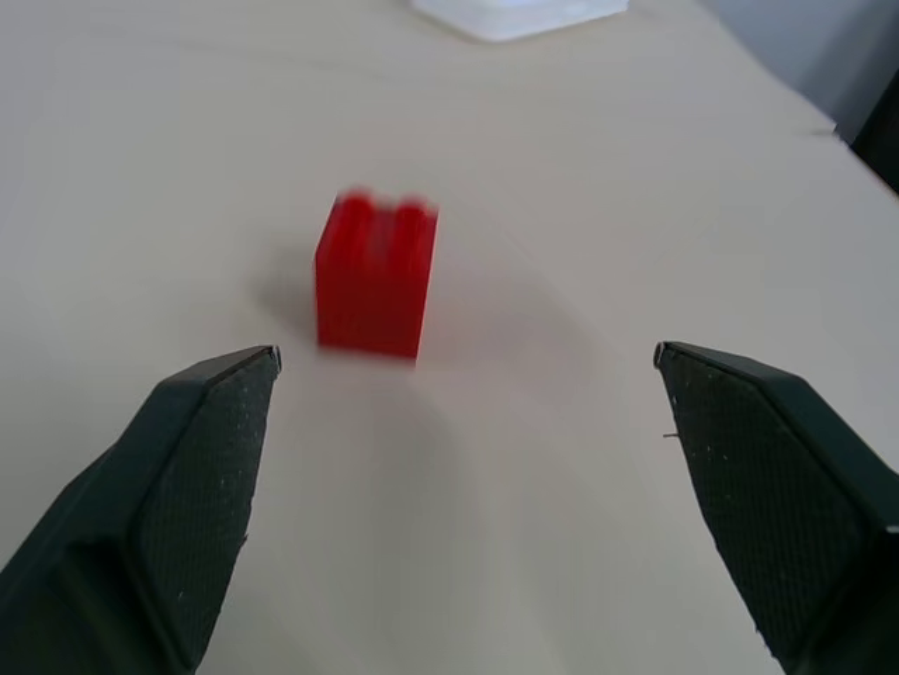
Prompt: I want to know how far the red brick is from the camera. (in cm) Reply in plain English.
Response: Depth: 14.8cm.

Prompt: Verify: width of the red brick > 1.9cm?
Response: Yes.

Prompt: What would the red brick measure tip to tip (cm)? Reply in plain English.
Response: It measures roughly 4.5cm.

